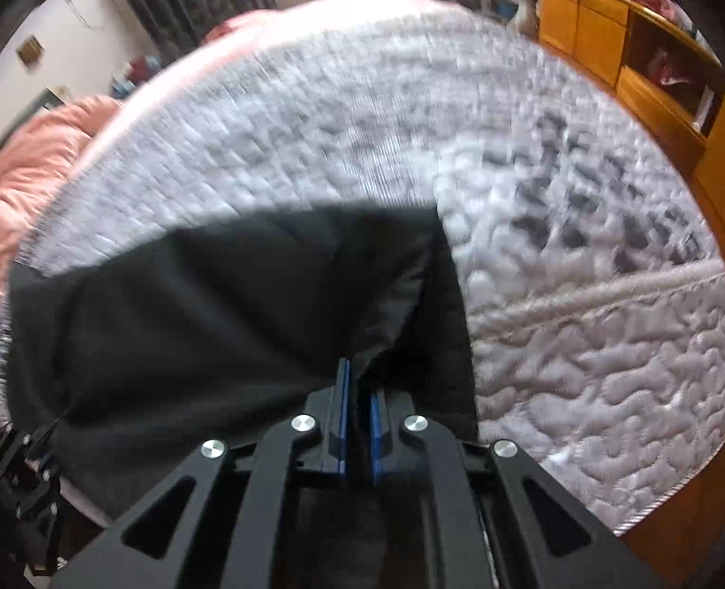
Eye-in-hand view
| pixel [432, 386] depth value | 0.12 m |
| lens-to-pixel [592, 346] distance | 0.10 m |
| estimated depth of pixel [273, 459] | 0.06 m |
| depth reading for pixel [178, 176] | 0.22 m |
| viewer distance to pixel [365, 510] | 0.10 m |
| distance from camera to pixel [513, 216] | 0.13 m |
